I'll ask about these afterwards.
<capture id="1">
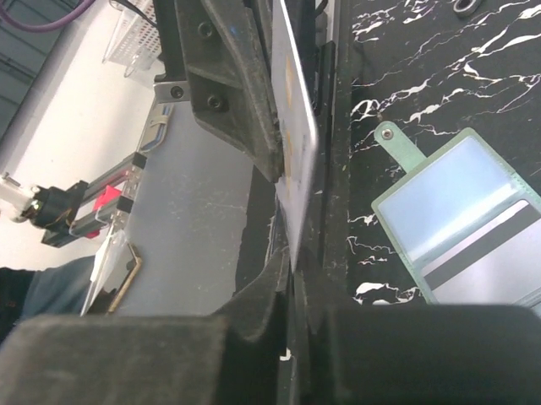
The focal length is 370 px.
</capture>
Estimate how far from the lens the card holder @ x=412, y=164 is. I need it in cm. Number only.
31.6
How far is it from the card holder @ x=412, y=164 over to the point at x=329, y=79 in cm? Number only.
19.4
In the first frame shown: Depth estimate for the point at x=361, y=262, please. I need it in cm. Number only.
31.7
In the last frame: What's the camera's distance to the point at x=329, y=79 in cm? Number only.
45.8
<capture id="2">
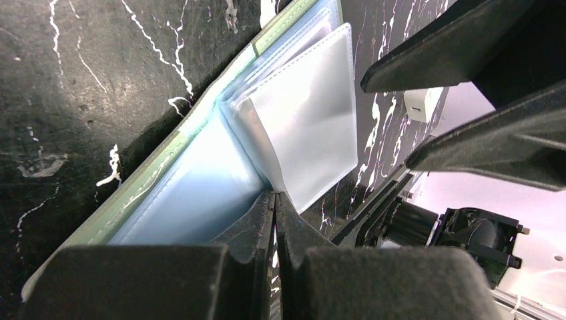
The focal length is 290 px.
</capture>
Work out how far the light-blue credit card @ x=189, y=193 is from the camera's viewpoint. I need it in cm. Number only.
10.1
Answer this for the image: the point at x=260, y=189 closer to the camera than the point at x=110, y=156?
Nope
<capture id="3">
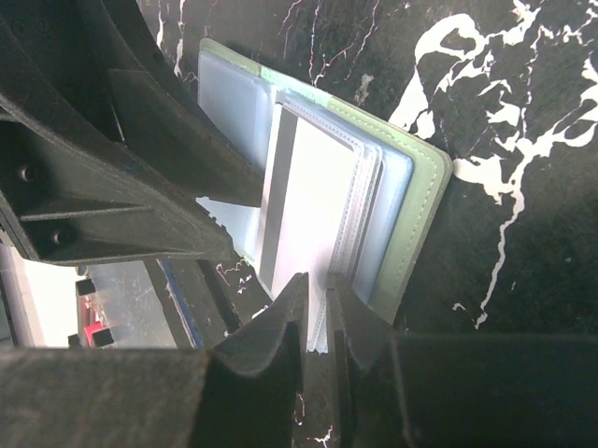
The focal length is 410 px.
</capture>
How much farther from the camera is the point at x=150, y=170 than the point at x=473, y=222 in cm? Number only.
4.3
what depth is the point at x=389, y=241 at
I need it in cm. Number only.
13.4
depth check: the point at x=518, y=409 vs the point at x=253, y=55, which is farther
point at x=253, y=55
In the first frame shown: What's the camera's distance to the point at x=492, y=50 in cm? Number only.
30.7
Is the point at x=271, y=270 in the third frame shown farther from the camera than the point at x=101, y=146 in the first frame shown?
Nope
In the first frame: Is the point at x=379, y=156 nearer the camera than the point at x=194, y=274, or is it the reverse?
point at x=379, y=156
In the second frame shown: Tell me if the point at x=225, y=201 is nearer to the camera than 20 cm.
Yep
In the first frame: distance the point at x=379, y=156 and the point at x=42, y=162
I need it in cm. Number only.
222.4
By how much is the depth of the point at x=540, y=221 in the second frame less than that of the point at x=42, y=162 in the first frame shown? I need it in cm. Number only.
156.2
